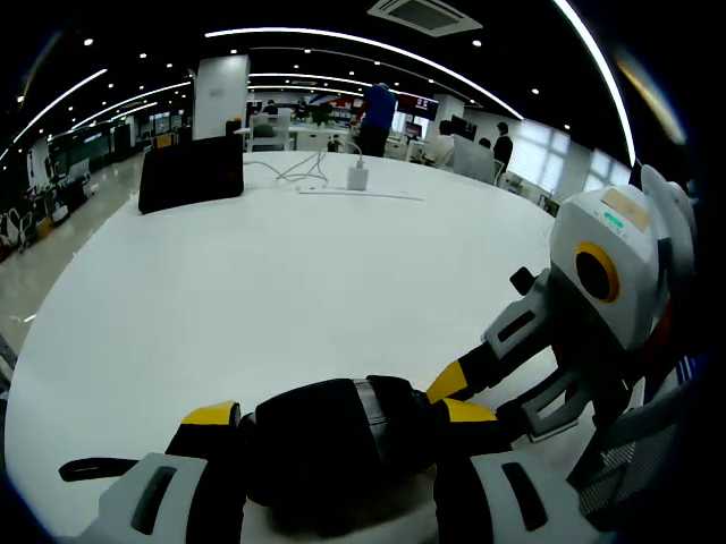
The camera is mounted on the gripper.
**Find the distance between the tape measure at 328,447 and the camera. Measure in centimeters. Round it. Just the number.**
6

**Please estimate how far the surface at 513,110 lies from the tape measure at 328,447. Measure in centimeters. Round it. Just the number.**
650

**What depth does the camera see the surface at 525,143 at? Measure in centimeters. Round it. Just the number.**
370

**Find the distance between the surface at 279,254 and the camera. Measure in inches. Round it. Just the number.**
11

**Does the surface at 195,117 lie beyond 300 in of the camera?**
no

